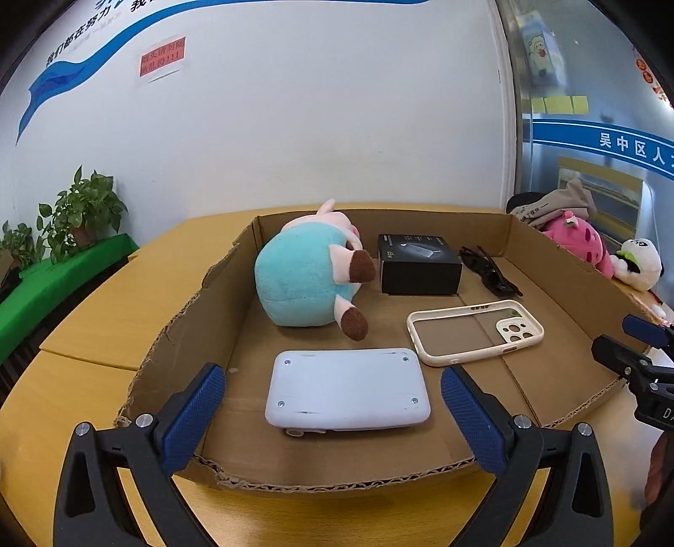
- Measured from the camera, is pixel (461, 334) farther than pixel (319, 390)? Reply YES or NO.
= YES.
- Camera-to-pixel (365, 388) range (cm)?
= 15.9
- i need the depth for pixel (420, 312)
Use cm.
= 27.2
- Straight-line distance, pixel (313, 315) to pixel (493, 156) (cm)?
= 106.5
- How far apart, point to point, are pixel (420, 312) and pixel (365, 388) (cm)?
= 14.1
- Guess how far pixel (493, 156) is from the lens. Use cm.
= 81.5
